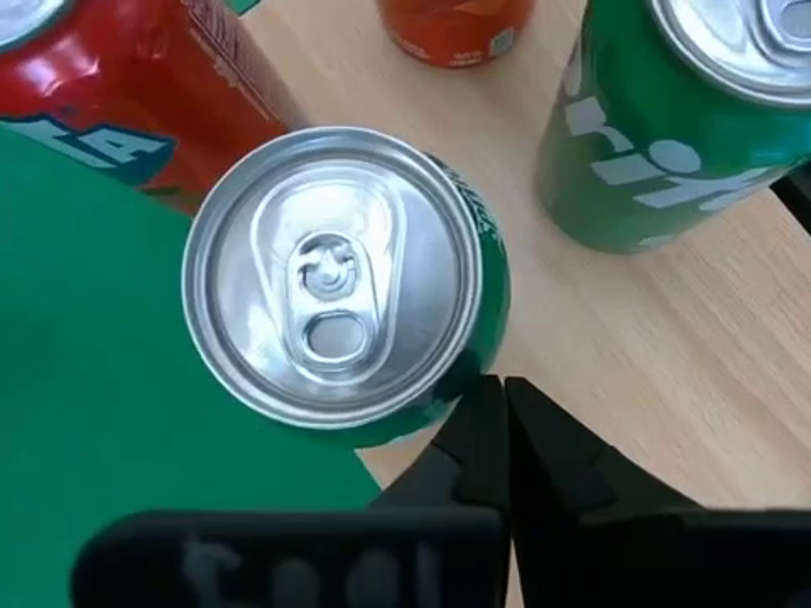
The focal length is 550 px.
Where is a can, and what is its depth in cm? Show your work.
Position in the image: (345, 271)
Edge pixels: (277, 421), (413, 149)
Apparent span = sqrt((413 - 277)^2 + (421 - 149)^2) = 304 px
Actual span ≈ 5.3 cm
Depth = focal length * actual span / apparent span = 550 * 5.3 / 304 = 9.6 cm
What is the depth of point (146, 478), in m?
0.261
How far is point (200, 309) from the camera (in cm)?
9.7
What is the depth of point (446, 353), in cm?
9.4
